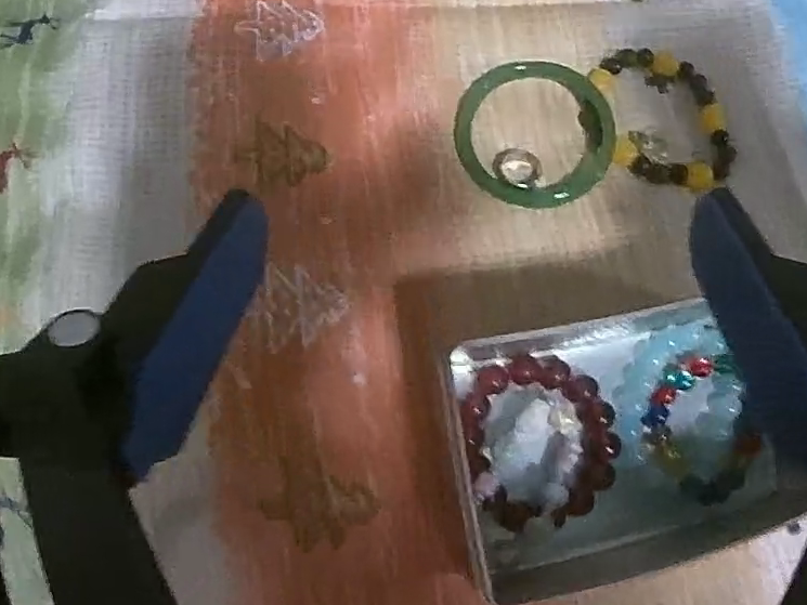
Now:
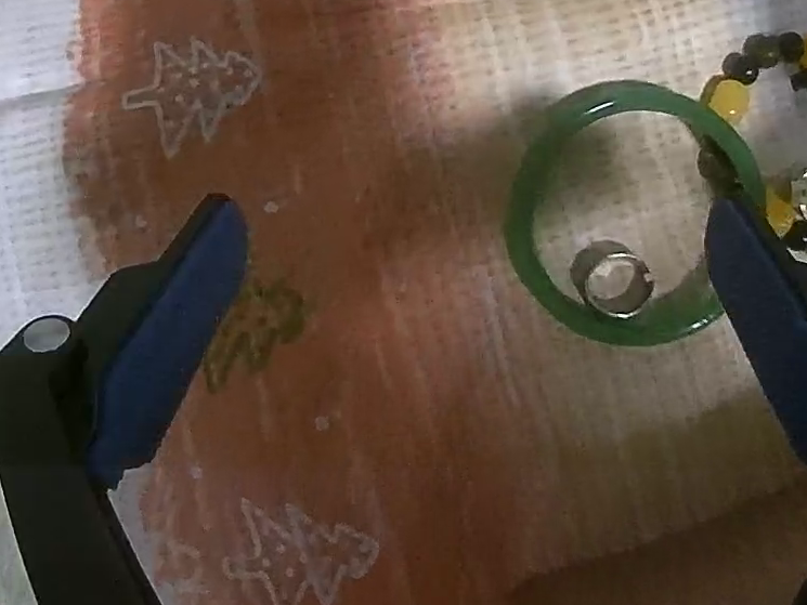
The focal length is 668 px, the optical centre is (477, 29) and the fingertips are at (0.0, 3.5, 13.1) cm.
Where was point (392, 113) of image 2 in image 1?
[396, 58]
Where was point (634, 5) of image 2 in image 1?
[547, 23]
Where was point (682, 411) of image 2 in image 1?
[555, 253]
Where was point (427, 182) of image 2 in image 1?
[410, 98]
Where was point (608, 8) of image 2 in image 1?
[531, 22]
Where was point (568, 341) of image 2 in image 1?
[485, 199]
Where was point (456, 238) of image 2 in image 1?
[423, 132]
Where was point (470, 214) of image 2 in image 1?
[433, 121]
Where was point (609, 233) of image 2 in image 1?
[517, 143]
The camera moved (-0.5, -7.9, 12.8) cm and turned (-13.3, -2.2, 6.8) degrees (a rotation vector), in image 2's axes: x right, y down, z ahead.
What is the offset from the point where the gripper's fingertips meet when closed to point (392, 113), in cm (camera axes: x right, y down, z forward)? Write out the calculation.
Match in image 1: (396, 58)
Lens distortion: small
With the camera's turn undone = (396, 58) rotated by (13.3, 2.2, -6.8) degrees = (416, -90)
Shift in y = -90 - 113 = -203 px
Pixels from centre = -90 - 29 = -119 px
Depth = (focal length * move down - pixels from centre * move ahead) / shift = (668 * (-7.9) - (-119) * 12.8) / (-203) = (-5277.2 - (-1523.2)) / (-203) = -3754 / (-203) = 18.5 cm
Right of the camera = (x - centre x) * depth / focal length = (392 - 477) * 18.5 / 668 = -2.4 cm
Down from the camera = (y - centre y) * depth / focal length = (113 - 29) * 18.5 / 668 = 2.3 cm
Offset = (right, down, depth) - fingertips = (-2.4, 2.3, 18.5) - (0.0, 3.5, 13.1) = (-2.4, -1.2, 5.4) cm
Would closing now pinch that exact spot? no
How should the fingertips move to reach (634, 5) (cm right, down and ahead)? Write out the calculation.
Match in image 1: (547, 23)
Lens distortion: small
With the camera's turn undone = (547, 23) rotated by (13.3, 2.2, -6.8) degrees = (565, -146)
Shift in y = -146 - 5 = -151 px
Pixels from centre = -146 - 29 = -175 px
Depth = (focal length * move down - pixels from centre * move ahead) / shift = (668 * (-7.9) - (-175) * 12.8) / (-151) = (-5277.2 - (-2240)) / (-151) = -3037.2 / (-151) = 20.1 cm
Right of the camera = (x - centre x) * depth / focal length = (634 - 477) * 20.1 / 668 = 4.7 cm
Down from the camera = (y - centre y) * depth / focal length = (5 - 29) * 20.1 / 668 = -0.7 cm
Offset = (right, down, depth) - fingertips = (4.7, -0.7, 20.1) - (0.0, 3.5, 13.1) = (4.7, -4.2, 7.0) cm
Would closing now pinch that exact spot? no
